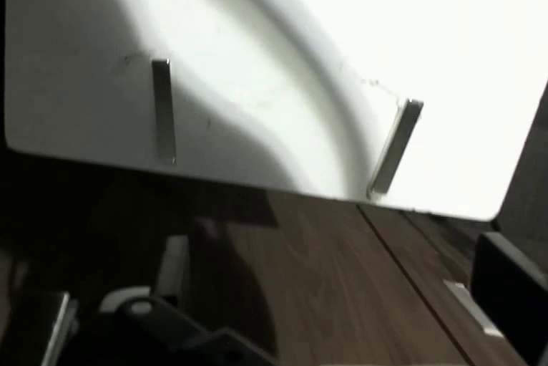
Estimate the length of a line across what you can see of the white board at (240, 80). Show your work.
Actual span ≈ 30.0 cm
Edge pixels: (6, 80), (546, 80)
Apparent span = 546 − 6 = 540 px
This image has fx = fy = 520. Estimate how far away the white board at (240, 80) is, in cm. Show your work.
Distance = focal length × actual span ÷ apparent span = 520 × 30.0 ÷ 540 = 28.9 cm
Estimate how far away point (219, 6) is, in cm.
29.0
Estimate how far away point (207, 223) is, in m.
0.834
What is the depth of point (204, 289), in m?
0.621
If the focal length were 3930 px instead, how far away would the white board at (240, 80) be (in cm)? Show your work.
Distance = focal length × actual span ÷ apparent span = 3930 × 30.0 ÷ 540 = 218.3 cm
